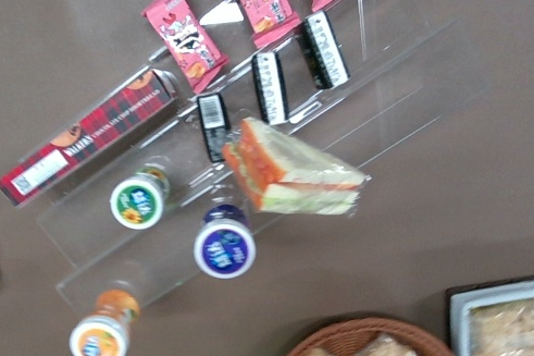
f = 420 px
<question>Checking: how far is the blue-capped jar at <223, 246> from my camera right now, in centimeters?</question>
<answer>The blue-capped jar at <223, 246> sits about 38.7cm away.</answer>
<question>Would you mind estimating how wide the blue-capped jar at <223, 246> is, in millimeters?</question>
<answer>That'd be about 55mm.</answer>
